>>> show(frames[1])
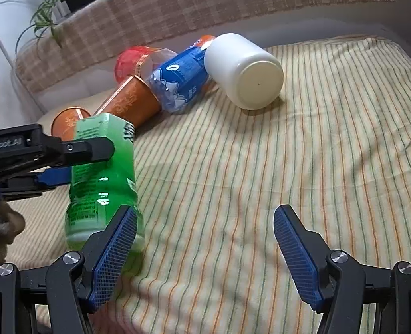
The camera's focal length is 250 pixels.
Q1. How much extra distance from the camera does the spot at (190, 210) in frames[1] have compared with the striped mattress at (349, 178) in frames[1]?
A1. 4.1 cm.

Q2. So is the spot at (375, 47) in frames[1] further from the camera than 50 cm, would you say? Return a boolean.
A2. False

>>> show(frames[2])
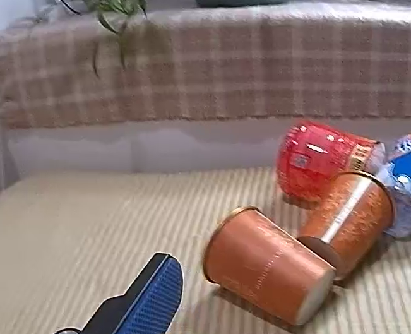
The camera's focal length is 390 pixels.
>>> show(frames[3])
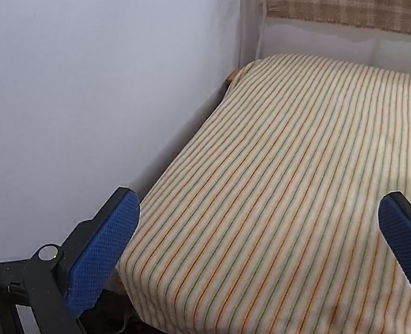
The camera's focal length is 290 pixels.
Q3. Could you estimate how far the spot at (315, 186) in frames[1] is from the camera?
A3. 18.3 cm.

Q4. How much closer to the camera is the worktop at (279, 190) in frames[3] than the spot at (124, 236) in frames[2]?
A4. 14.4 cm.

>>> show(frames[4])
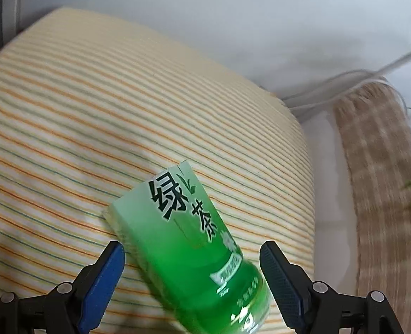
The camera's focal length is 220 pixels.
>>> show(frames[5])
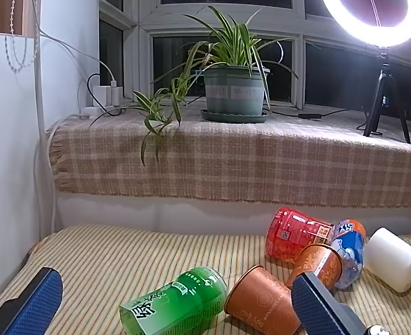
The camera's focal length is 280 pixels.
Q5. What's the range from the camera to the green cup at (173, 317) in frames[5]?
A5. 24.9 cm.

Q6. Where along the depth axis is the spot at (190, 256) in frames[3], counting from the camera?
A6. 22.3 cm.

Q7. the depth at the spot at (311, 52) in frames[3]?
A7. 48.1 cm.

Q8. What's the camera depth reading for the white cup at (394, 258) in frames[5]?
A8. 33.4 cm.

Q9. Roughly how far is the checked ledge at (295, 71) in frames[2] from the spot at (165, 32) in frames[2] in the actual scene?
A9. 16.5 cm.

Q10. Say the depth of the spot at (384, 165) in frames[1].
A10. 16.6 cm.

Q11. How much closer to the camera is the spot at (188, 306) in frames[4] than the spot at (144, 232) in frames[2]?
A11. 30.3 cm.

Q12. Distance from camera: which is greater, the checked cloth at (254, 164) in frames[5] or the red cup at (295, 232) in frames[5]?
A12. The checked cloth.

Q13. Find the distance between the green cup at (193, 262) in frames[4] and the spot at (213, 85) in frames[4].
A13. 21.7 cm.

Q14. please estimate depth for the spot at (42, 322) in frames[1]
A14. 16.6 cm.

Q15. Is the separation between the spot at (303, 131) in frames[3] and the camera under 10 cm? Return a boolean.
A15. False

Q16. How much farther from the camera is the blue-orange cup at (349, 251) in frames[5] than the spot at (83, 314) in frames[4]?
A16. 28.8 cm.

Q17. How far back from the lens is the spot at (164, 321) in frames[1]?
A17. 15.1 cm.

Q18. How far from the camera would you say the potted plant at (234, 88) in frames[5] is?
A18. 54.9 cm.

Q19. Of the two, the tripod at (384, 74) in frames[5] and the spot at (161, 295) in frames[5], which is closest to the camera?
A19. The spot at (161, 295) in frames[5].

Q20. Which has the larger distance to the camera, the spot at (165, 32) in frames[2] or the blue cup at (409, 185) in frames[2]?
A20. The spot at (165, 32) in frames[2].

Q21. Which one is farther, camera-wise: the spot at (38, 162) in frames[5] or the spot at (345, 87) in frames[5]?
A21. The spot at (345, 87) in frames[5].

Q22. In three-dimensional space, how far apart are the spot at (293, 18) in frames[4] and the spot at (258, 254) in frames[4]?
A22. 32.7 cm.

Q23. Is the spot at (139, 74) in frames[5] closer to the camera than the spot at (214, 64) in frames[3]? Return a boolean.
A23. False

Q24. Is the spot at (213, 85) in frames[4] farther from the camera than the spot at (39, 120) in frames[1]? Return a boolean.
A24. False

